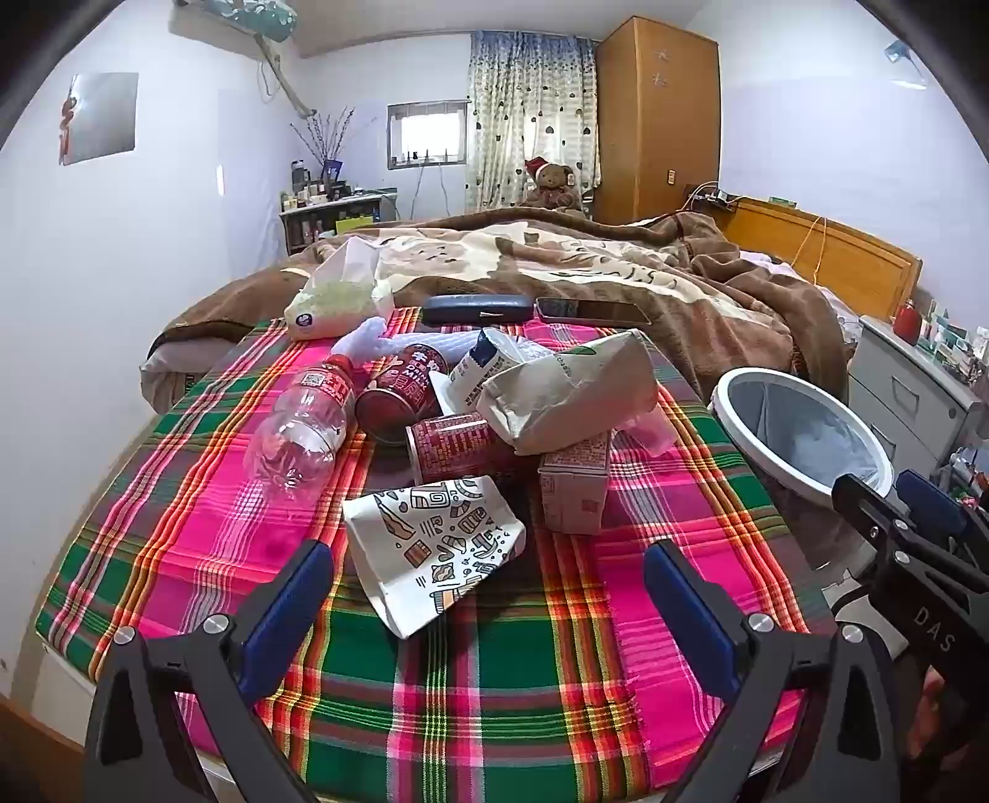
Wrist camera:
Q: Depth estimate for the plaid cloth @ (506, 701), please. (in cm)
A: about 13.8 cm
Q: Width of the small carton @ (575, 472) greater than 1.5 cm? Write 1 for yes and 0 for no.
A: 1
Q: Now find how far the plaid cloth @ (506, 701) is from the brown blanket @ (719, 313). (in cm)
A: about 84.6 cm
